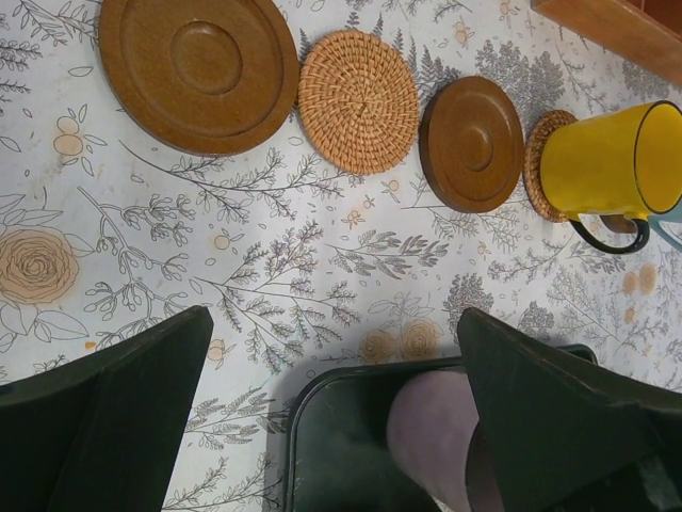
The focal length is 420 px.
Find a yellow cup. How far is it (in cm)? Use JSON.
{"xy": [612, 164], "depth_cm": 31.8}
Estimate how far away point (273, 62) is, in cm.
25.2
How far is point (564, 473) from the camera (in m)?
0.081
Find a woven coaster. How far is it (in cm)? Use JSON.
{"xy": [358, 106], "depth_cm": 28.7}
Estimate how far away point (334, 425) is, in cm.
30.1
